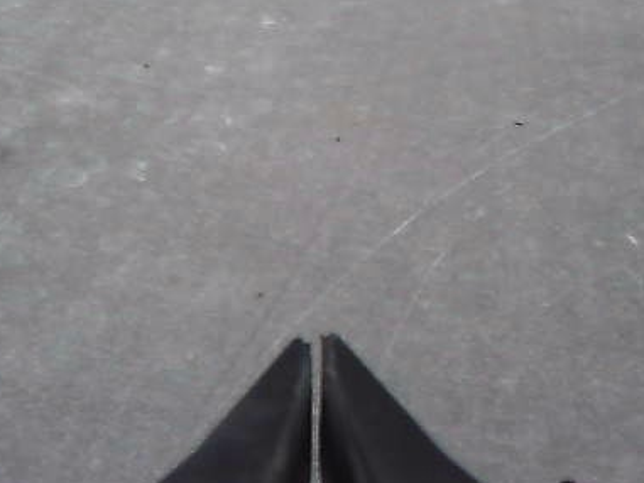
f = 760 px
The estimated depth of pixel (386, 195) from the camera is 370 mm.
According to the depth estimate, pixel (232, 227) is 338 mm from the camera.
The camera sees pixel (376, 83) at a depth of 468 mm.
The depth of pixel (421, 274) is 326 mm.
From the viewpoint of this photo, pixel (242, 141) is 396 mm away.
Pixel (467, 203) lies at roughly 372 mm from the camera.
